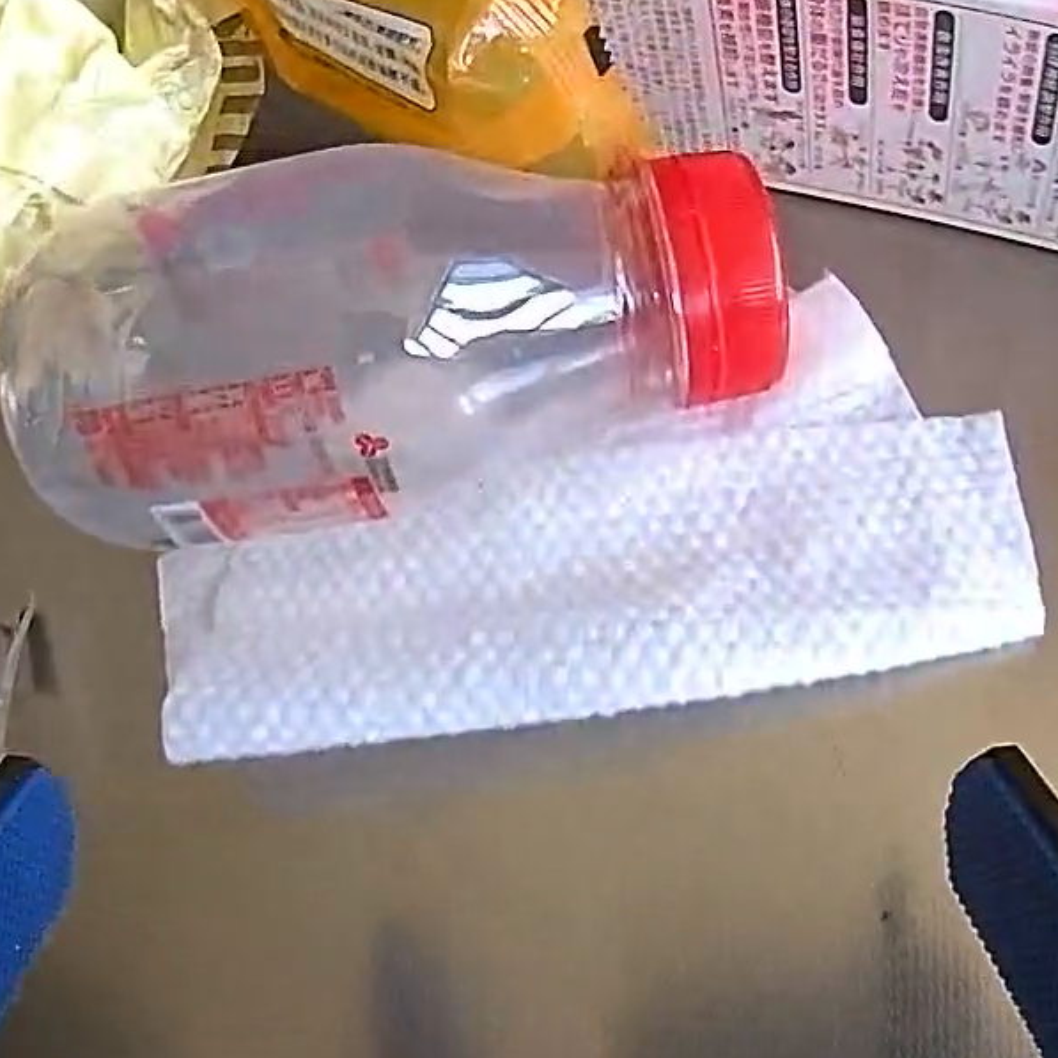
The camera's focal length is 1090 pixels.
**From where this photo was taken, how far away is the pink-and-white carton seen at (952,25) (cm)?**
The pink-and-white carton seen at (952,25) sits about 15.2 cm away.

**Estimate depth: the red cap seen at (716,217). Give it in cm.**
Looks like 15.3 cm.

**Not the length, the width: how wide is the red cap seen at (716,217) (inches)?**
Roughly 0.7 in.

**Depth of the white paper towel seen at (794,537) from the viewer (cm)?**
About 16.4 cm.

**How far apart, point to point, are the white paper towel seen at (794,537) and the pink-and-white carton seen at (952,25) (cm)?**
roughly 8.5 cm

